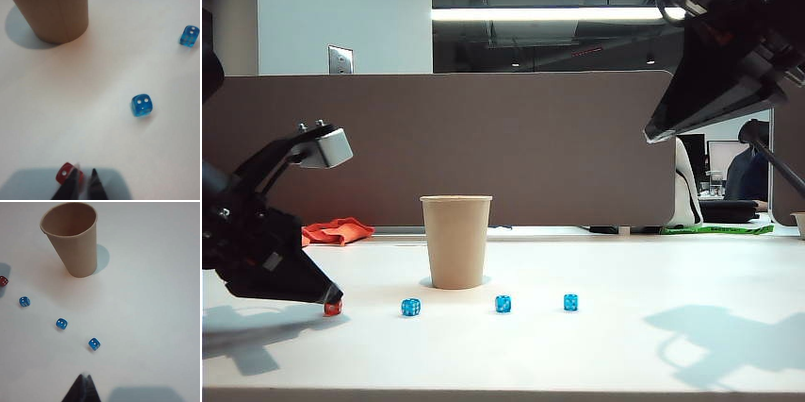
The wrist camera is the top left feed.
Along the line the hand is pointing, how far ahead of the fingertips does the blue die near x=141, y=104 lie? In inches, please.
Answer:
Looks like 1.6 inches.
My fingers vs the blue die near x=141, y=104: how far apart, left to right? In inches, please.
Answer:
About 1.4 inches right, I think.
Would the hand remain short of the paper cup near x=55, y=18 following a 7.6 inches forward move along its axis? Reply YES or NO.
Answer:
NO.
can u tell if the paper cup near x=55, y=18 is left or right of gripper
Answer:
Pretty sure it's left.
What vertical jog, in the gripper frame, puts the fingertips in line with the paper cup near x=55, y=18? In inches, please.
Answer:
2.5 inches up in the wrist view.
